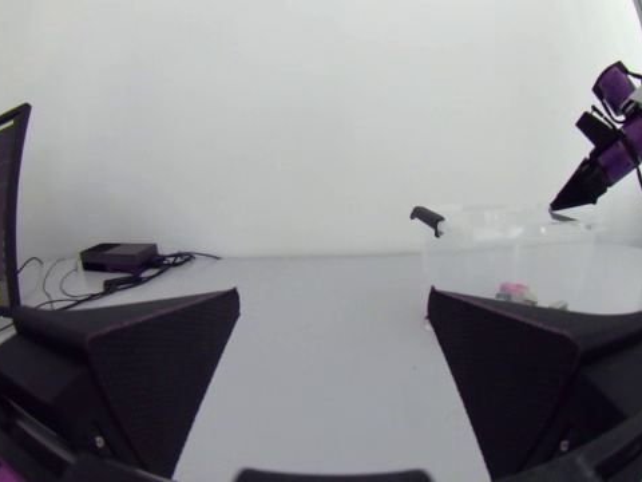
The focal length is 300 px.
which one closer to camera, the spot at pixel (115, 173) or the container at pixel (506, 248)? The container at pixel (506, 248).
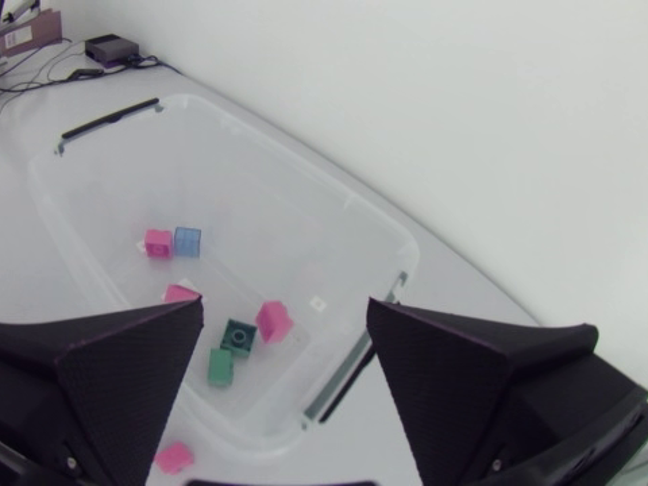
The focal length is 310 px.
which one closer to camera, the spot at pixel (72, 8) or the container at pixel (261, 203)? The container at pixel (261, 203).
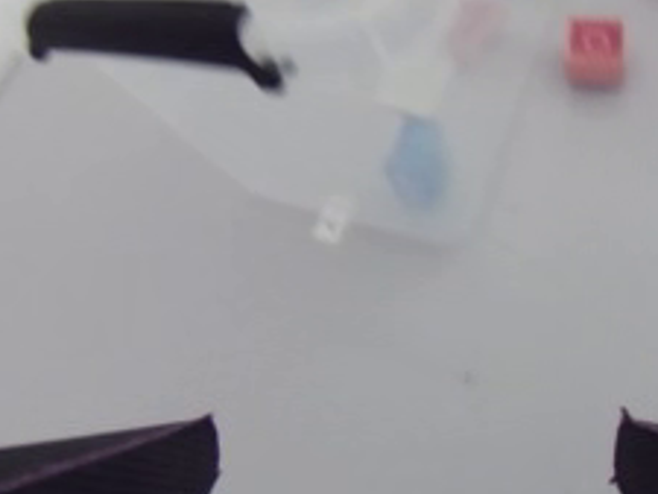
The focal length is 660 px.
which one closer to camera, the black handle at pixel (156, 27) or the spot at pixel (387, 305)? The black handle at pixel (156, 27).
